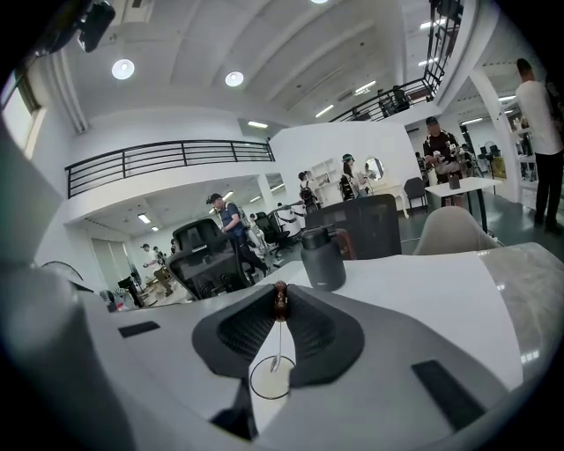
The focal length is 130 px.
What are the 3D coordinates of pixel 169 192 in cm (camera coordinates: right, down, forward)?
(-280.9, -76.3, 265.4)

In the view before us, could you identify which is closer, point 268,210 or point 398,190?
point 398,190

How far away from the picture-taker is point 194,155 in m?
2.916

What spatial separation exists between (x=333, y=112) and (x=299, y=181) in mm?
3339

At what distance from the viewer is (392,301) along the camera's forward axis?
0.259 m

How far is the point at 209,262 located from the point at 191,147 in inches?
142.50

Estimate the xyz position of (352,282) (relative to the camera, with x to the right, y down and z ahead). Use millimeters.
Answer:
(234, 202, 407)

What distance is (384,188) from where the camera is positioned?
2602 mm

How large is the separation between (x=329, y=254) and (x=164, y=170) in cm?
375.2

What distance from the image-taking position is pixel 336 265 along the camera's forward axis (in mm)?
393

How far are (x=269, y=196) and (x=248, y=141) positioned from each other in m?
2.145

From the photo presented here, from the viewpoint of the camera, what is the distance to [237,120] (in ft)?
12.757

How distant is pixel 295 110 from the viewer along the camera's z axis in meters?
4.791

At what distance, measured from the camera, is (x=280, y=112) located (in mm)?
4689

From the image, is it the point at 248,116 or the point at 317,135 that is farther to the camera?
the point at 248,116

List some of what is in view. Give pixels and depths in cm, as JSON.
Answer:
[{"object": "spoon", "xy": [280, 292], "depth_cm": 10.2}]

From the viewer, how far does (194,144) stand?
2.924 metres

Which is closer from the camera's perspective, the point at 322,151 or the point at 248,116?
the point at 322,151
